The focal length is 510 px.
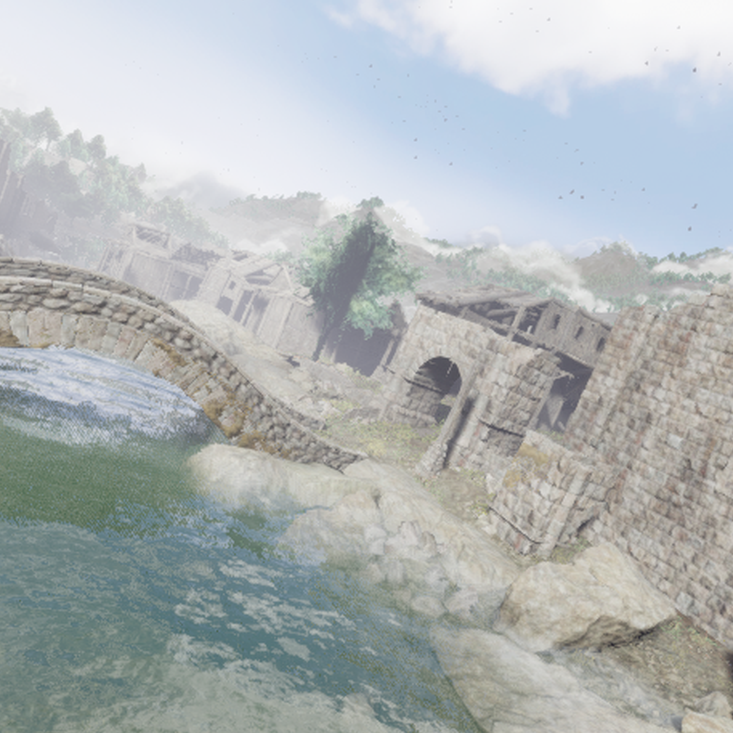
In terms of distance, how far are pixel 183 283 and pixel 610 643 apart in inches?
2818

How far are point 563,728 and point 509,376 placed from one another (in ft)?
46.7

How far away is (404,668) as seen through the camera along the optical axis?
1067cm

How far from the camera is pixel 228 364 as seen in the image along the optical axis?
16.6 meters

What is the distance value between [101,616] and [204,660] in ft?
6.99

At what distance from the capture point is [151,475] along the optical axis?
15940 millimetres

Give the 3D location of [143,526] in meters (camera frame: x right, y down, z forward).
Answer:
(-5.69, 4.14, 13.09)

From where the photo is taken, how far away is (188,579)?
11.5 m

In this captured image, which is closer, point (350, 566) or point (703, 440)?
point (350, 566)

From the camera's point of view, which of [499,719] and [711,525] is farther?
[711,525]

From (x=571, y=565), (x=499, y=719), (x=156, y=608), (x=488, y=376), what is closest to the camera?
(x=499, y=719)

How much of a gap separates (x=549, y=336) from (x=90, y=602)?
31.0 m

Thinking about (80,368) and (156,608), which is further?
(80,368)

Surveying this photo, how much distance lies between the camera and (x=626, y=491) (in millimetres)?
17063

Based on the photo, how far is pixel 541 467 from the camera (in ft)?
55.5

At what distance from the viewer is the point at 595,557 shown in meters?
13.4

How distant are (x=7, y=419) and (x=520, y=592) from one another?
15.9 metres

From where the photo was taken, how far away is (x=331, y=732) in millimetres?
8679

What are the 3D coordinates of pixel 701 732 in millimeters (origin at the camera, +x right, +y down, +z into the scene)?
(6691, 7313, 9949)

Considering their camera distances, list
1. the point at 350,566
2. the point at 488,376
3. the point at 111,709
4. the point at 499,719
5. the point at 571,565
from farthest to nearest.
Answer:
the point at 488,376 → the point at 350,566 → the point at 571,565 → the point at 499,719 → the point at 111,709

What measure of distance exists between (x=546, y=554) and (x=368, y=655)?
8129 millimetres

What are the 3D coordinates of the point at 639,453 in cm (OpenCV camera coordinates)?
(919, 295, 1708)

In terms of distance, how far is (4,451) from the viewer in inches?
556
